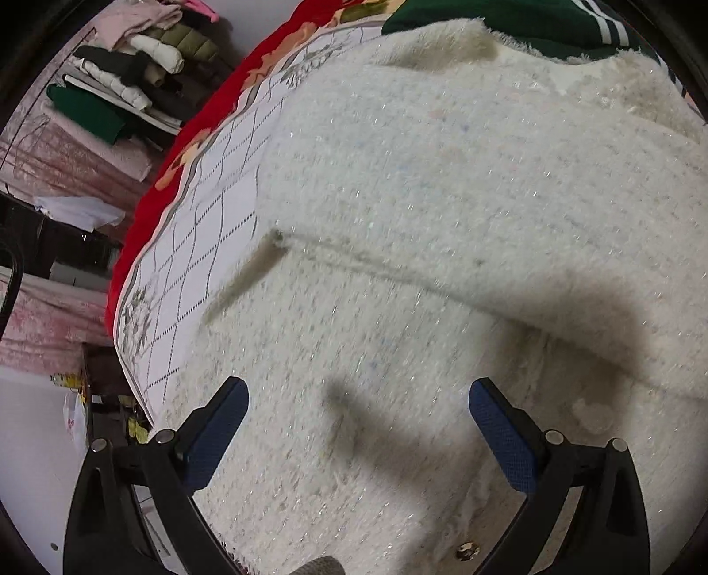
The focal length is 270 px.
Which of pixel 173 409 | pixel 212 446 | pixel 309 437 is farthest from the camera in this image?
pixel 173 409

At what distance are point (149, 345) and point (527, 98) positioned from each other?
472mm

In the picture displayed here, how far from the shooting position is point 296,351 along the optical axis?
0.167 metres

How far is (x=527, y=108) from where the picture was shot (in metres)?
0.127

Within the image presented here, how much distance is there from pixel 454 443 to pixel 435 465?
1.6cm

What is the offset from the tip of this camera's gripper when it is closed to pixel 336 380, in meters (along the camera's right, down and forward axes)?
(-0.010, 0.012, 0.019)

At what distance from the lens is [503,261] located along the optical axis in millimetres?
121

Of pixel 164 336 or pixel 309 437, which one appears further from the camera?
pixel 164 336

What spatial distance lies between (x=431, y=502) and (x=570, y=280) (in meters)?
0.132

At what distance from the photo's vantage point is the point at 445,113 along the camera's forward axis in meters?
0.145

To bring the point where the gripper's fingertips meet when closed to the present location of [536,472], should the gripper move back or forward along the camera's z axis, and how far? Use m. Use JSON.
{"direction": "back", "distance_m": 0.080}

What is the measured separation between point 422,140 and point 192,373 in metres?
0.265

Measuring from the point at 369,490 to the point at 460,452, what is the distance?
55 mm

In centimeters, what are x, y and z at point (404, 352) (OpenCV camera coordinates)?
(2.6, 2.8, 13.7)

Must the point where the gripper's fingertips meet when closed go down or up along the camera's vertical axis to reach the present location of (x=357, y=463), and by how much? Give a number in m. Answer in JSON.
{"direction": "down", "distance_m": 0.057}

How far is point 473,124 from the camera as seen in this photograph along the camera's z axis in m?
0.141

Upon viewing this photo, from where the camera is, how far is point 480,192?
13.3cm

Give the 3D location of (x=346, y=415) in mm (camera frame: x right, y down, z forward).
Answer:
(-5, 66, 141)

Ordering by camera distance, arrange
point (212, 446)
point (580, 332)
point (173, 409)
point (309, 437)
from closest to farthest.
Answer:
point (212, 446)
point (580, 332)
point (309, 437)
point (173, 409)

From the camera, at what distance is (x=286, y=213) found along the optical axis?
0.610ft

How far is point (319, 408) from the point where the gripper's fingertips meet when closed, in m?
0.041

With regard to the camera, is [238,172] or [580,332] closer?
[580,332]

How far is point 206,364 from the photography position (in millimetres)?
205

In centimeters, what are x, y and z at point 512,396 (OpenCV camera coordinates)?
(7.6, 4.8, 10.9)

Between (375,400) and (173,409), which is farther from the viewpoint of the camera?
(173,409)

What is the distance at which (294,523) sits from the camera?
5.20 inches

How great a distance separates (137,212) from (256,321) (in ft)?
1.798
